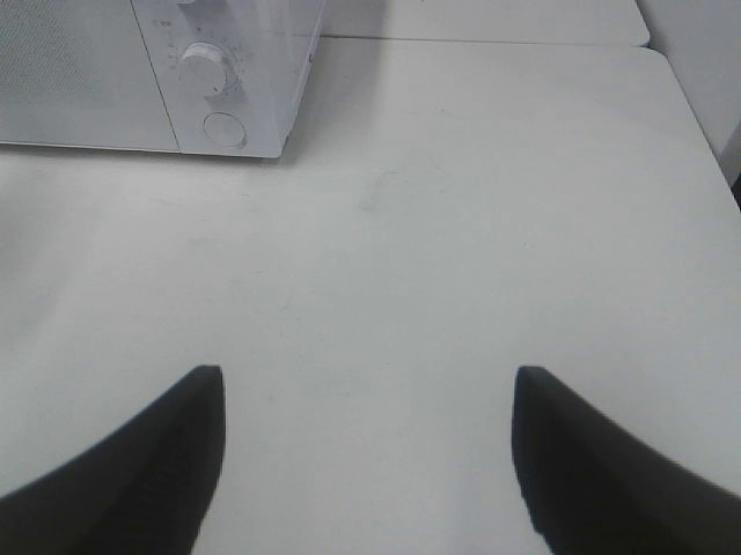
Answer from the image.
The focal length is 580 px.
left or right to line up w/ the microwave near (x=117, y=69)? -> Left
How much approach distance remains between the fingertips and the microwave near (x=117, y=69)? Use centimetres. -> 39.6 cm
